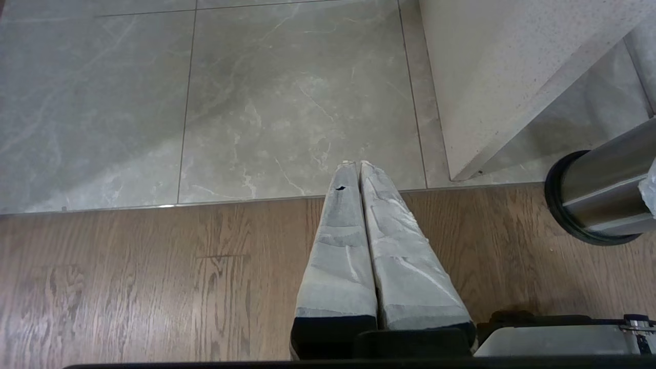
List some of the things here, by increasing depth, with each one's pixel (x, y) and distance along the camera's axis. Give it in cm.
1. white panel: [496, 65], 55.6 cm
2. stainless steel trash can: [594, 195], 67.7 cm

